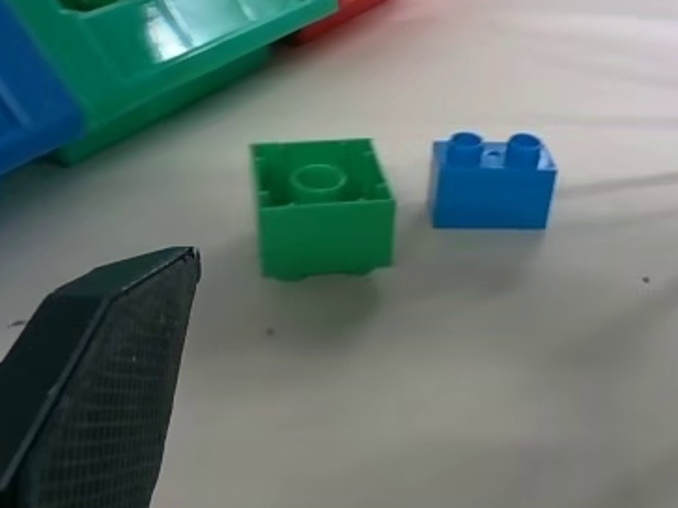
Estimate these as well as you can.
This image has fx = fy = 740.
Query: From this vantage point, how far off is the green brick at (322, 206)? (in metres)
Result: 0.16 metres.
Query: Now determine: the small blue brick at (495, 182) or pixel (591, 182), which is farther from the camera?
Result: Pixel (591, 182).
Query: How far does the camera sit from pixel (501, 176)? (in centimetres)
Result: 19 centimetres.
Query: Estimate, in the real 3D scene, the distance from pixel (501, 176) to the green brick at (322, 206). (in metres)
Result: 0.05 metres.
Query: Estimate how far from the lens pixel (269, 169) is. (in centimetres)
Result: 19 centimetres.
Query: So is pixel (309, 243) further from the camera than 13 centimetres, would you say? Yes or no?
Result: Yes.
